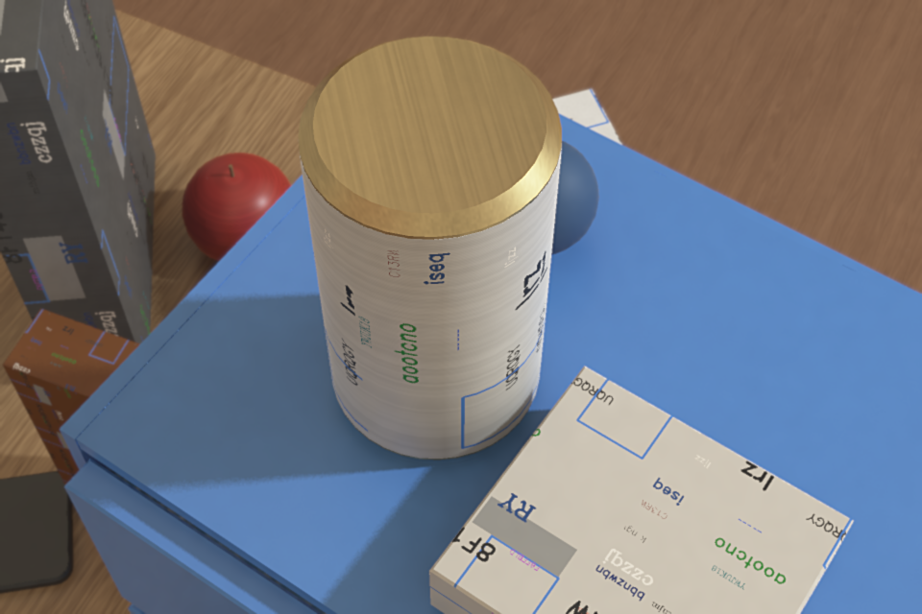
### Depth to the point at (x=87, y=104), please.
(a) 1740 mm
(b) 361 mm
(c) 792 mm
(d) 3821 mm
c

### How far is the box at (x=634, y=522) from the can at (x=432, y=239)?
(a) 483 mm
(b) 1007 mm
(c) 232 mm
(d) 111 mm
d

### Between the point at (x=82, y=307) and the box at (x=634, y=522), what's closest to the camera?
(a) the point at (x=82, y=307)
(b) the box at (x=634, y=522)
b

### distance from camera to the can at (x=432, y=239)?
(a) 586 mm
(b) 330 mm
b

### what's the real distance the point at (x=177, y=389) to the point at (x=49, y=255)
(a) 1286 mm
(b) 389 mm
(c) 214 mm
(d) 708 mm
b

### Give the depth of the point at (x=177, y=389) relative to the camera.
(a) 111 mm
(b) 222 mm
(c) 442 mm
c

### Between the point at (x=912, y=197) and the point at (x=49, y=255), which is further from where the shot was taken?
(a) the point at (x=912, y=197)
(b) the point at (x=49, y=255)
a

